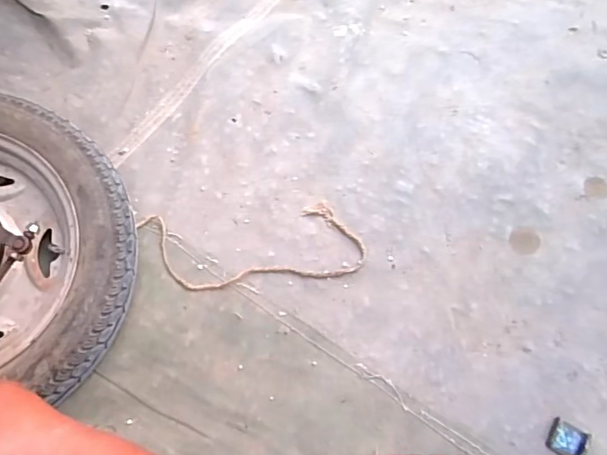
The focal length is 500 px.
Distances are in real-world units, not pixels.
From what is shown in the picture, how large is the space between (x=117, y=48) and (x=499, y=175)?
2.143 feet

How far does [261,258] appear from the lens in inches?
27.42

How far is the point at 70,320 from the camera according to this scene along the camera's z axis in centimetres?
55.1

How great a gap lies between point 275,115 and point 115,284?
38.4 centimetres

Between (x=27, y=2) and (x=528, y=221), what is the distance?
0.897 metres

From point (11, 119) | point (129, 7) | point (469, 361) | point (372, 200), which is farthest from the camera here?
point (129, 7)

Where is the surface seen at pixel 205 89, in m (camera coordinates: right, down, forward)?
(-0.161, -0.224, 0.795)

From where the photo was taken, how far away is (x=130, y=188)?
72.0cm

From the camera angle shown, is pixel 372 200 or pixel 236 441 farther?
pixel 372 200

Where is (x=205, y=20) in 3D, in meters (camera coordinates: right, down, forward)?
(-0.178, -0.372, 0.881)

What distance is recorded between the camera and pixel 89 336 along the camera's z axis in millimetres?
554

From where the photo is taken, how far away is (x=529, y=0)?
3.346 ft

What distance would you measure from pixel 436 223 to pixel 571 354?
0.778 feet

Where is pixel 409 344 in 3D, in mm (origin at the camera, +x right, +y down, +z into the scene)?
(136, 154, 687)

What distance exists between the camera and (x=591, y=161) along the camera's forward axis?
85.8 cm

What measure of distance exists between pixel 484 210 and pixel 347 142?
22.8 cm

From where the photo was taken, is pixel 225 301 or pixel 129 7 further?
pixel 129 7

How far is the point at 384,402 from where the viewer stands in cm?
64.7

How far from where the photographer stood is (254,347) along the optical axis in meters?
0.652

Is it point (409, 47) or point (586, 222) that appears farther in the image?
point (409, 47)

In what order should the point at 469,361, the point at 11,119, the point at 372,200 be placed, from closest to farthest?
1. the point at 11,119
2. the point at 469,361
3. the point at 372,200

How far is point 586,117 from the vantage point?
35.95 inches

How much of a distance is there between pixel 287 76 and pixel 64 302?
1.677ft
